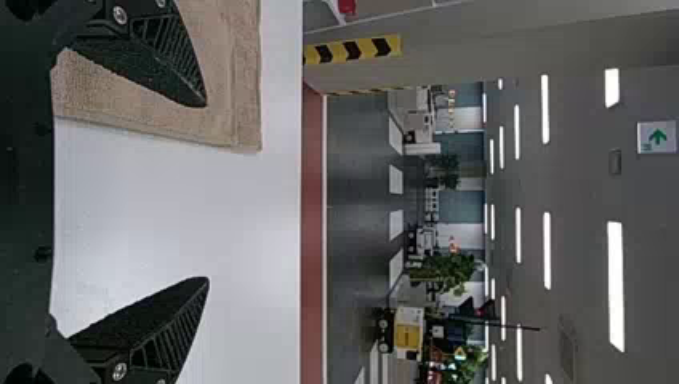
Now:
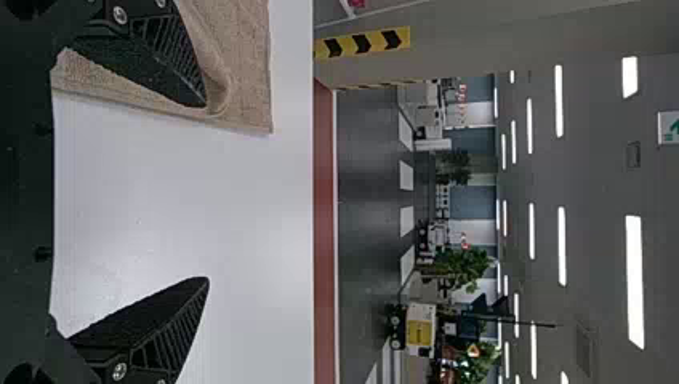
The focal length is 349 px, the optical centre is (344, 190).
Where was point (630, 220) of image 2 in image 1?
[611, 226]
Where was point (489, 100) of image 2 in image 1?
[478, 105]
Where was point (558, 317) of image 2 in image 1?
[543, 320]
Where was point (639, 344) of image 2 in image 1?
[619, 346]
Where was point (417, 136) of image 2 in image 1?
[406, 140]
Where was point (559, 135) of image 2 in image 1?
[545, 141]
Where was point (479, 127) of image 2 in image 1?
[468, 131]
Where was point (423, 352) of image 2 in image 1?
[411, 356]
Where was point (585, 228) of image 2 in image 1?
[569, 232]
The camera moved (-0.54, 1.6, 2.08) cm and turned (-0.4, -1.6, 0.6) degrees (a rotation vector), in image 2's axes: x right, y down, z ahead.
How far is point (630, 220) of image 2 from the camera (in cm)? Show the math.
In image 1: (611, 226)
Lens distortion: small
With the camera's turn undone = (611, 226) rotated by (0.4, 1.6, -0.6) degrees = (627, 221)
Parallax in x = 627 − 630 = -3 px, too small to triangulate
Depth ≈ 339.3 cm
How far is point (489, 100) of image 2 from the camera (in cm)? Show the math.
In image 1: (478, 105)
Lens distortion: small
With the camera's turn undone = (478, 105) rotated by (0.4, 1.6, -0.6) degrees = (489, 100)
Parallax in x = 489 − 489 = 0 px, too small to triangulate
Depth ≈ 949.5 cm
